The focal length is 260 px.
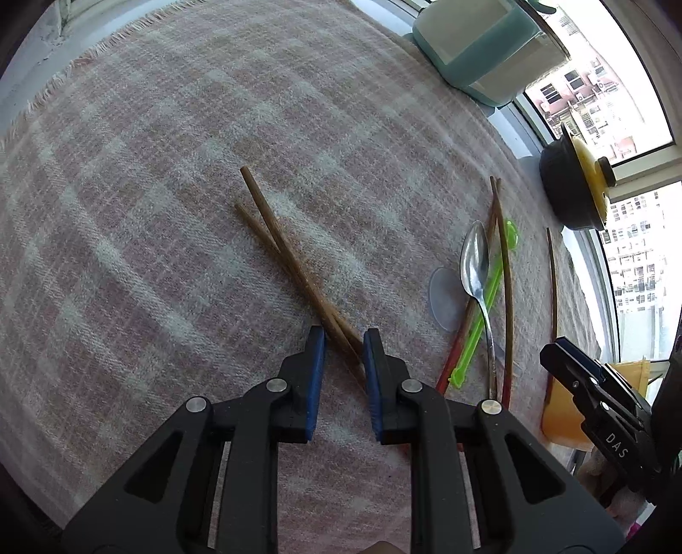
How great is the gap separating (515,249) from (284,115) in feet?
0.745

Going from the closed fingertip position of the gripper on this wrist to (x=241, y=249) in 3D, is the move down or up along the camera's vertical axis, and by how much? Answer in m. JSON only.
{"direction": "up", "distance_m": 0.044}

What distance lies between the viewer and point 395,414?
0.068 meters

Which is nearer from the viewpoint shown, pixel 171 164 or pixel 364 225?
pixel 171 164

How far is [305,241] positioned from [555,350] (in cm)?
18.0

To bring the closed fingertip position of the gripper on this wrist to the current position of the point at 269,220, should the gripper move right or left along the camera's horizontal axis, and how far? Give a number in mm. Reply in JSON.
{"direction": "left", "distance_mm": 35}

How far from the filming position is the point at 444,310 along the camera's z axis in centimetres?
16.1

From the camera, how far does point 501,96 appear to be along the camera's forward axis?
22.8 cm

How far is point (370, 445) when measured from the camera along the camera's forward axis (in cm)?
12.6

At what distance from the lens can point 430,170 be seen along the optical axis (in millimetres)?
178

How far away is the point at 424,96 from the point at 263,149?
16.7 centimetres

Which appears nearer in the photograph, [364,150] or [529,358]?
[364,150]

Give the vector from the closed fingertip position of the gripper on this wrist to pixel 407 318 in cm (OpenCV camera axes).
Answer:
(3.8, -0.6, 1.7)

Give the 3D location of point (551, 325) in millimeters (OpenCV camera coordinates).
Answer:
(251, 67, 236)

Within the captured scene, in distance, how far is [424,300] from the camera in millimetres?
155

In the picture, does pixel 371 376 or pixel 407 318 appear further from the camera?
pixel 407 318

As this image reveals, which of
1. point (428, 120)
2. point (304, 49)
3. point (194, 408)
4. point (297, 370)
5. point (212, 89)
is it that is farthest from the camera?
point (428, 120)

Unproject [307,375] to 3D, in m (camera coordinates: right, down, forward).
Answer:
(-0.012, 0.036, 0.083)

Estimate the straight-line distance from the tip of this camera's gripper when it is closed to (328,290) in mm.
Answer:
25

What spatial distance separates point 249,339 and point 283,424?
0.185 ft

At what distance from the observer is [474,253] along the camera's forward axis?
0.149 m

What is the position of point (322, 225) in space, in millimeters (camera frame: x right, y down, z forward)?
(-10, -23, 136)

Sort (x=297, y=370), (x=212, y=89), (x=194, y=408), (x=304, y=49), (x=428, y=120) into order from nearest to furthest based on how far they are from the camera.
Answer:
(x=194, y=408) < (x=297, y=370) < (x=212, y=89) < (x=304, y=49) < (x=428, y=120)

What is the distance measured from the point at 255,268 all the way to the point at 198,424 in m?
0.077

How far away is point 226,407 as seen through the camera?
2.68 inches

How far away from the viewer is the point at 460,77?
19.3 cm

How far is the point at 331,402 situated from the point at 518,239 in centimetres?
22.9
